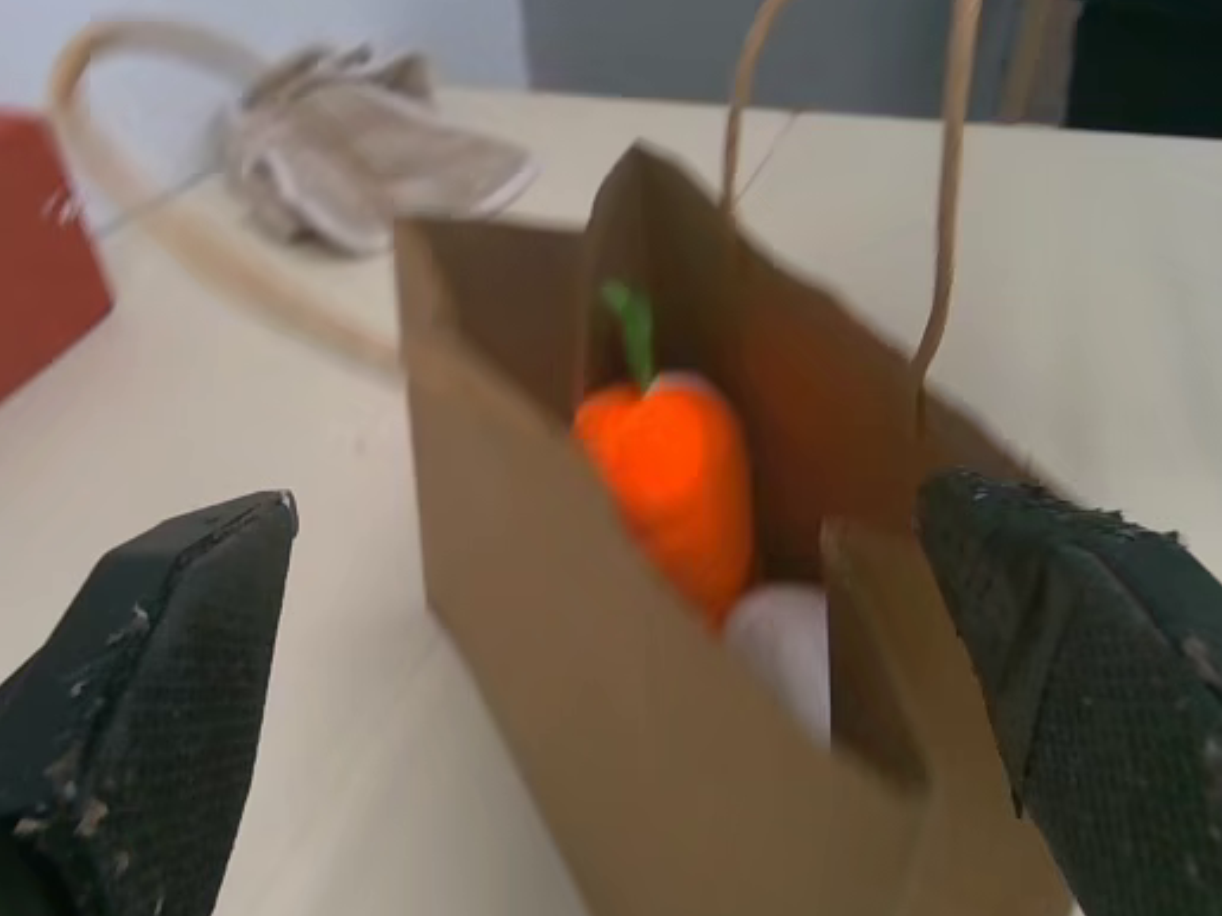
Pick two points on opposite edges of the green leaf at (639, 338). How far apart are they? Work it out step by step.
Physical size ≈ 2.9 cm
Edge pixels: (618, 280), (654, 376)
Apparent size = √((654 − 618)² + (376 − 280)²) = 103 px
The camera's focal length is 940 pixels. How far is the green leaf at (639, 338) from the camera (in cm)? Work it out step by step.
Distance = focal length × physical size / apparent size = 940 × 2.9 / 103 = 26.5 cm
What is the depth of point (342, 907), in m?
0.260
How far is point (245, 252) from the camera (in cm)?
58.6
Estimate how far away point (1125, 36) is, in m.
0.855
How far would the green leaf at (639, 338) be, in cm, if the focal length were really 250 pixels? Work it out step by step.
Distance = focal length × physical size / apparent size = 250 × 2.9 / 103 = 7.0 cm
